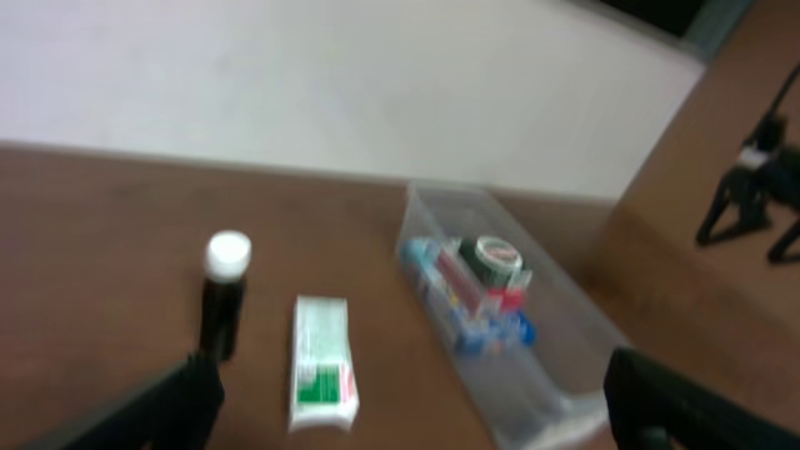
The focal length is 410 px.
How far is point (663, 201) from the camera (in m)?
0.972
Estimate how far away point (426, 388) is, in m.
0.387
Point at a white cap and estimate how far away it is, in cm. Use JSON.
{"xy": [226, 250], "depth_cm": 29.6}
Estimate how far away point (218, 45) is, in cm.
51.3
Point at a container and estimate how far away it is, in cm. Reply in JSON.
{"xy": [534, 386], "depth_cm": 31.9}
